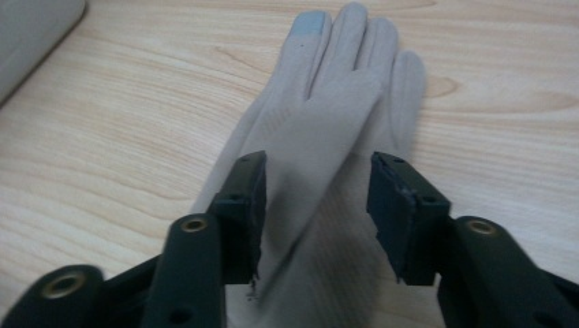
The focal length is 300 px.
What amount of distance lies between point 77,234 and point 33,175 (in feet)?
0.167

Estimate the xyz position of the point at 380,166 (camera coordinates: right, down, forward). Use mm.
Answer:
(27, 1, 86)

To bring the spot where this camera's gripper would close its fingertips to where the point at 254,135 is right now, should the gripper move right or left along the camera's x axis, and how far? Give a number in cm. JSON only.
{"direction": "left", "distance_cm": 2.3}

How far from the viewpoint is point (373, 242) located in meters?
0.096

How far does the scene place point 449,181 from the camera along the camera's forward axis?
12.6cm

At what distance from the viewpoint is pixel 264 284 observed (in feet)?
0.305

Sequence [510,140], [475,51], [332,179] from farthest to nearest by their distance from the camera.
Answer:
[475,51]
[510,140]
[332,179]

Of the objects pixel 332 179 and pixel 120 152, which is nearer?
pixel 332 179

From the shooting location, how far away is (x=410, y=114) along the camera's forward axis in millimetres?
132

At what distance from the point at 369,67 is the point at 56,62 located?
0.211 m

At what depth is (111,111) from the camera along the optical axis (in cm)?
17.4

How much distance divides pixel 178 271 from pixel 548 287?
0.211 ft

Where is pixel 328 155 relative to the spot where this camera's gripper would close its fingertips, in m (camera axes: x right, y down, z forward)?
(0.005, -0.009, -0.011)

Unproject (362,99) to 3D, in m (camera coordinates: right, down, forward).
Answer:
(0.027, -0.024, 0.109)

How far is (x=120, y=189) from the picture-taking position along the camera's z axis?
0.484ft

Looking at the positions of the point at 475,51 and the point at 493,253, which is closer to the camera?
the point at 493,253

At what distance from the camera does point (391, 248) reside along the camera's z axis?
0.256 ft

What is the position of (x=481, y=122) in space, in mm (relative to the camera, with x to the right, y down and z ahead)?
(89, -19, 137)

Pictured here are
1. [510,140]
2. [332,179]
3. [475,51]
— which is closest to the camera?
[332,179]

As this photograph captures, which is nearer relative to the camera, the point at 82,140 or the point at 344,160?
the point at 344,160

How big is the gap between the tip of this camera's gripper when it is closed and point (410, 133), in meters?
0.053

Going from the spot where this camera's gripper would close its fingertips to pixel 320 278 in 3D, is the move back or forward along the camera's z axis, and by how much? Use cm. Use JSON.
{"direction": "back", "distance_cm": 2.2}

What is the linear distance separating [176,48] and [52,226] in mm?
123

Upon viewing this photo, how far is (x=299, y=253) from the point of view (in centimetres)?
9.4

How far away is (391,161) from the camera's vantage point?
87mm

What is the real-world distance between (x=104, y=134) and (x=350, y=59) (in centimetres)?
13.9

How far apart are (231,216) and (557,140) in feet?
0.471
